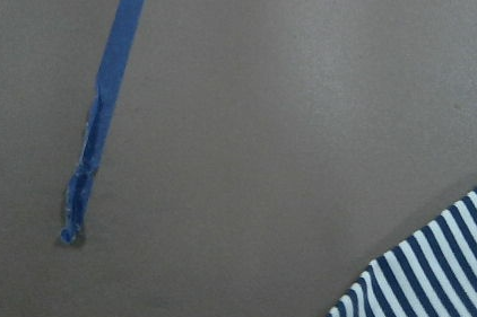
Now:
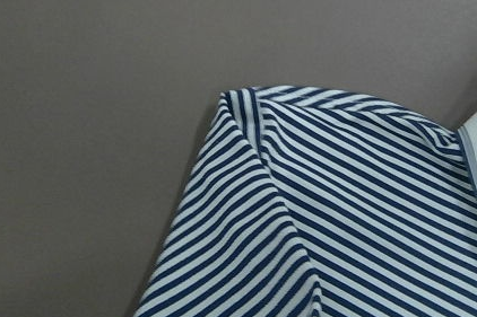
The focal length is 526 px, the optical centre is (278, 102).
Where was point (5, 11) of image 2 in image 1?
[273, 63]
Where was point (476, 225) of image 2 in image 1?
out of view
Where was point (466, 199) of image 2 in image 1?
out of view
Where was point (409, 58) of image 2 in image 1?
out of view
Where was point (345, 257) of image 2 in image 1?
out of view
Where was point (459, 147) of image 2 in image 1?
out of view
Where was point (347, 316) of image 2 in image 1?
out of view
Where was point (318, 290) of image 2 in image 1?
out of view
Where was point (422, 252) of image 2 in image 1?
out of view
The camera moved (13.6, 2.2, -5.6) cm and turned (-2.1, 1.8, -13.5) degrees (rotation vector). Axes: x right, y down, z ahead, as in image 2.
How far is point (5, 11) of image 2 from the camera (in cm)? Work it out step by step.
Same point in image 1: (273, 63)
Lens distortion: small
Corrected for the turn = (273, 63) rotated by (2.1, -1.8, 13.5) degrees = (268, 42)
Disparity in x = 268 - 5 = 263 px
Pixels from centre = 268 - 278 = -10 px
Depth = (focal length * move right - pixels from centre * move ahead) / disparity = (526 * 13.6 - (-10) * (-5.6)) / 263 = (7153.6 - 56) / 263 = 7097.6 / 263 = 27.0 cm
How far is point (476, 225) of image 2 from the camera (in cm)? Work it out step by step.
Same point in image 1: out of view, so can't triangulate
Estimated depth ≈ 27.3 cm
